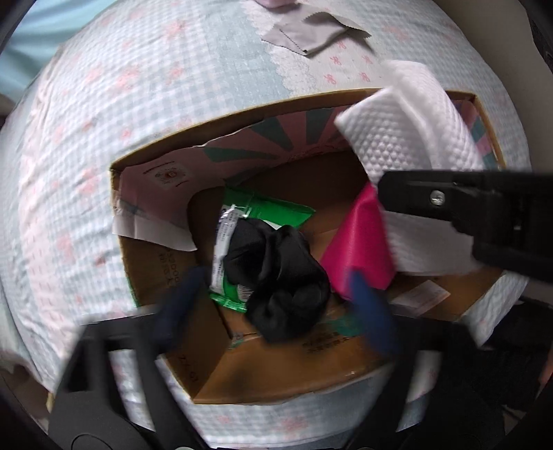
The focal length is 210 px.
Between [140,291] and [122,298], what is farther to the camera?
[122,298]

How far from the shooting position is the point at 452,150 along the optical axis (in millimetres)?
64

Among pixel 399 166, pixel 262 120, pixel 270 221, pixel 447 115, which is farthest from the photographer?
pixel 270 221

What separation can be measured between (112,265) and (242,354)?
18.5 cm

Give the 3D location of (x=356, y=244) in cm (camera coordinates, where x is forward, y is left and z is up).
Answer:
(14.6, -5.8, -2.3)

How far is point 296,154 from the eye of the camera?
17.9cm

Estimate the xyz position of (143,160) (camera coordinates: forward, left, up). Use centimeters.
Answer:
(11.5, 8.5, 3.3)

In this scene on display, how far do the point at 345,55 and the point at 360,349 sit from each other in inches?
12.51

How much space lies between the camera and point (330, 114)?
0.126 meters

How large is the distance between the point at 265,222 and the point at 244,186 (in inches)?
2.39

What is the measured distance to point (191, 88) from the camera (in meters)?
0.208

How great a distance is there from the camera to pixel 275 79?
211mm

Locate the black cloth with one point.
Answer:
(276, 273)

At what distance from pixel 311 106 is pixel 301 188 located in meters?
0.096

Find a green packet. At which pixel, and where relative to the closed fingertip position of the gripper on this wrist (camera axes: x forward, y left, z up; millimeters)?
(266, 207), offset (35, 8, 39)

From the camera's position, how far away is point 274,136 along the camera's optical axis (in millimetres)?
137

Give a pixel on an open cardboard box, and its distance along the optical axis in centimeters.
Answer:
(221, 119), 10.8 centimeters

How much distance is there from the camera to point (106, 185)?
0.201 meters

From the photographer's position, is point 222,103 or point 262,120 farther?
point 222,103

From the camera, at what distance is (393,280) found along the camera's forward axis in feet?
0.562
